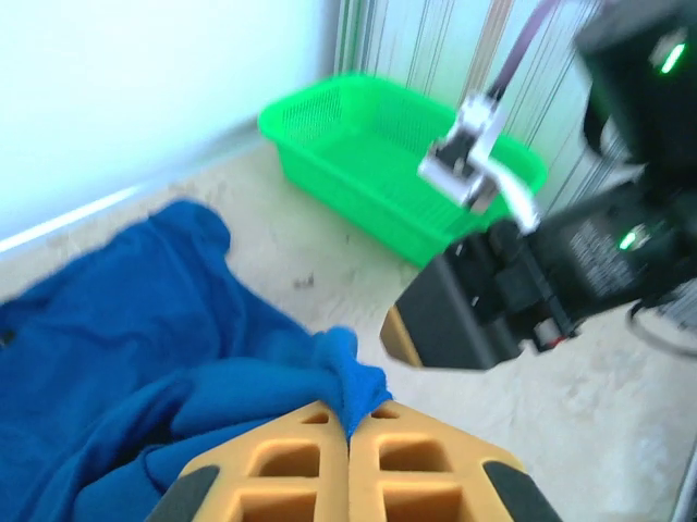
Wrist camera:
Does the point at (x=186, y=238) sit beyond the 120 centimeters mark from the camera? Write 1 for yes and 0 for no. 0
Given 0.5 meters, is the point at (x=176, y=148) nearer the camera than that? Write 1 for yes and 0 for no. 0
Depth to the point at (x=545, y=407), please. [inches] 17.9
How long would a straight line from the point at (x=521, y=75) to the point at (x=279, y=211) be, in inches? 15.7
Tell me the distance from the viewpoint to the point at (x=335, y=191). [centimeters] 56.9
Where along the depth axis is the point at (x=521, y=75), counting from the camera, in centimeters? 60.5
